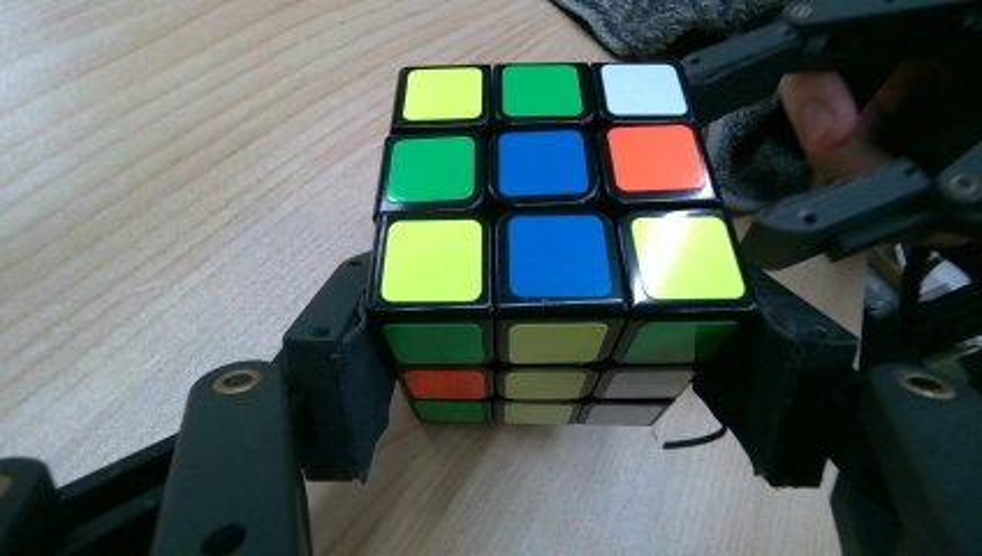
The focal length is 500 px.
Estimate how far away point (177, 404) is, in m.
0.104
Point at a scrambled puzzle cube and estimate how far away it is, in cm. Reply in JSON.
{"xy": [561, 295], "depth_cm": 6.6}
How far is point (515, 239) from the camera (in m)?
0.070
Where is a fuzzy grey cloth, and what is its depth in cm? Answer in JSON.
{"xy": [649, 28], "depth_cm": 23.1}
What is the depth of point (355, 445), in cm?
6.9
